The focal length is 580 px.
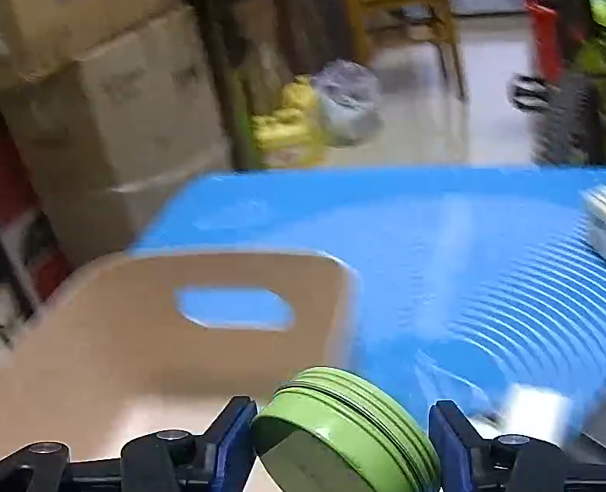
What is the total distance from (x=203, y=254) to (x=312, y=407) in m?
0.275

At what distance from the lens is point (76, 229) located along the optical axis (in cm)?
119.0

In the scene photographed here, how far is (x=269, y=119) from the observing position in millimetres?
1662

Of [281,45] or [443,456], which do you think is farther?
[281,45]

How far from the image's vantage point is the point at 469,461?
0.095 metres

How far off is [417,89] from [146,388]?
2.129 m

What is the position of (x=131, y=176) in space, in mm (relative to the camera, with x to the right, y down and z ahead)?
(-333, -136, 1101)

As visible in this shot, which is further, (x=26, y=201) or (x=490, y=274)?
(x=26, y=201)

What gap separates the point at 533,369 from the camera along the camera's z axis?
1.274 feet

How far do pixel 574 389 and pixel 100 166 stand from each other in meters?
0.938

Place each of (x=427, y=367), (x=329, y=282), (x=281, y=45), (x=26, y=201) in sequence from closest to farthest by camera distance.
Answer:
(x=329, y=282) < (x=427, y=367) < (x=26, y=201) < (x=281, y=45)

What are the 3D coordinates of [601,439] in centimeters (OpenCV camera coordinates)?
(16.8, 10.8, 28.6)

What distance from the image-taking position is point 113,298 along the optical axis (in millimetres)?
408

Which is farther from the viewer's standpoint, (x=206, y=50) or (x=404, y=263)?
(x=206, y=50)

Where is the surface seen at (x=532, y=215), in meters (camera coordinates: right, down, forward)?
(0.226, -0.032, 0.547)

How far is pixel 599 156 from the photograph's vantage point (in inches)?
31.38

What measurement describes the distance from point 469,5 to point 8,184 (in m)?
2.777

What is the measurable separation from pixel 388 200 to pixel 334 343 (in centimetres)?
36.7

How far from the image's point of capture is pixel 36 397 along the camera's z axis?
0.348m

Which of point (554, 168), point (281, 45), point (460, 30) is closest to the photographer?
point (554, 168)

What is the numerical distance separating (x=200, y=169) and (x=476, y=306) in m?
0.953

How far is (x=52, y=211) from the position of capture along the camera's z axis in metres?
1.182

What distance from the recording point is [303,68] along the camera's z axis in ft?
6.596
